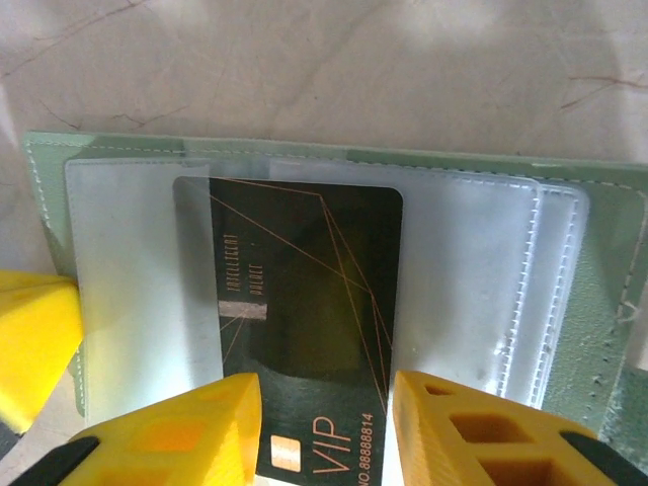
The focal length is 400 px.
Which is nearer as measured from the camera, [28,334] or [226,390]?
[226,390]

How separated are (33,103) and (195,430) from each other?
113mm

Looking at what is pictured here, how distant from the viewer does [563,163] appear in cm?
7.7

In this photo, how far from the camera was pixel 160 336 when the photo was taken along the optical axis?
4.62 inches

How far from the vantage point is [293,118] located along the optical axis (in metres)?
0.094

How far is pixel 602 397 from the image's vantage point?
84mm

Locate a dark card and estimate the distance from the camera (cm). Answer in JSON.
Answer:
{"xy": [305, 294], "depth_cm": 9.7}

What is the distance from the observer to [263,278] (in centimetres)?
10.0

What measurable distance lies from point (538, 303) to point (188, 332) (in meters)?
0.089

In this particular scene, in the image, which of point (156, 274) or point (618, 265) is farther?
point (156, 274)

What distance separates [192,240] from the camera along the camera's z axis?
0.105 meters

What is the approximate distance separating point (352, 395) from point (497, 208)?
0.057 m

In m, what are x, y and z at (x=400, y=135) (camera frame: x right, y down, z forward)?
(0.018, -0.024, 0.087)

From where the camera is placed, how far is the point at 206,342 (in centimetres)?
11.2

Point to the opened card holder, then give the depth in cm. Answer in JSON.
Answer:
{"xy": [608, 305], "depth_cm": 7.9}

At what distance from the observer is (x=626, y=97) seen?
0.071 metres

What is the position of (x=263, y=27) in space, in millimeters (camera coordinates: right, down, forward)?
(-13, -50, 91)

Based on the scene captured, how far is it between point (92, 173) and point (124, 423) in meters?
0.073

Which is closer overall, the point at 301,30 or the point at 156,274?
the point at 301,30
